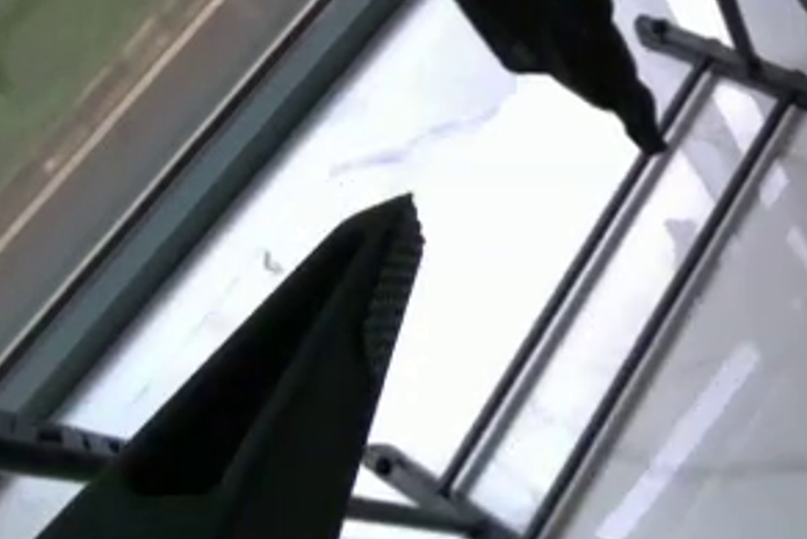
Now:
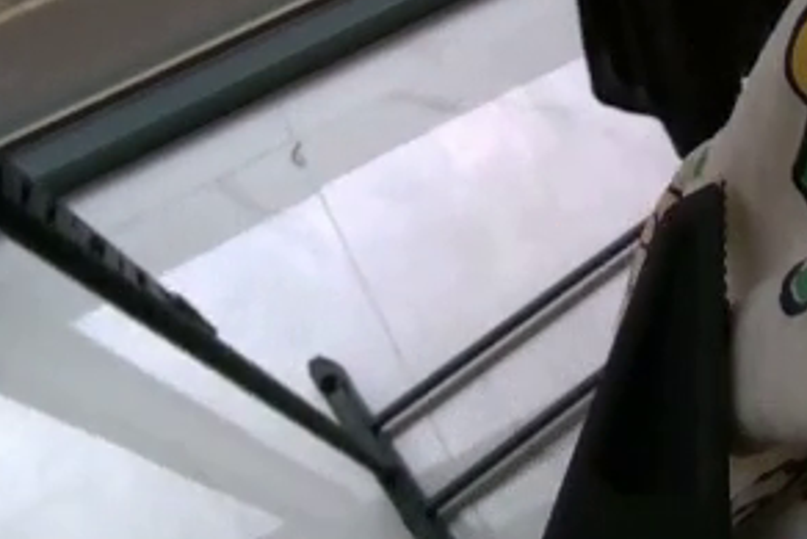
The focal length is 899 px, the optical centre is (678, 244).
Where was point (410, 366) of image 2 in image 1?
[455, 421]
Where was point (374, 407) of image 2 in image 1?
[437, 471]
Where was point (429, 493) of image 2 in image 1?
[521, 530]
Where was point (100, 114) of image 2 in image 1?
[71, 302]
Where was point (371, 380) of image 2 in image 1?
[425, 446]
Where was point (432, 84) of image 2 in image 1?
[369, 141]
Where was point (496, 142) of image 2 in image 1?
[451, 171]
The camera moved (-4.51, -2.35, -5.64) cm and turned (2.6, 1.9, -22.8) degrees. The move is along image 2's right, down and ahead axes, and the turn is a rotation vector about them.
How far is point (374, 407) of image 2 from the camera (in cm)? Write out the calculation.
Match in image 1: (437, 471)
Lens distortion: small
With the camera's turn undone = (437, 471) rotated by (-2.6, -1.9, 22.8) degrees = (324, 397)
Shift in x = 324 − 374 = -50 px
Pixels from centre = 324 − 678 = -354 px
Depth = (focal length × move right − pixels from centre × move ahead) / shift = (899 × (-4.51) − (-354) × (-5.64)) / (-50) = (-4054.49 − 1996.56) / (-50) = -6051.05 / (-50) = 121.0 cm
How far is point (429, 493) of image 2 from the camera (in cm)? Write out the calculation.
Match in image 1: (521, 530)
Lens distortion: small
With the camera's turn undone = (521, 530) rotated by (-2.6, -1.9, 22.8) degrees = (379, 486)
Shift in x = 379 − 429 = -50 px
Pixels from centre = 379 − 678 = -299 px
Depth = (focal length × move right − pixels from centre × move ahead) / shift = (899 × (-4.51) − (-299) × (-5.64)) / (-50) = (-4054.49 − 1686.36) / (-50) = -5740.85 / (-50) = 114.8 cm
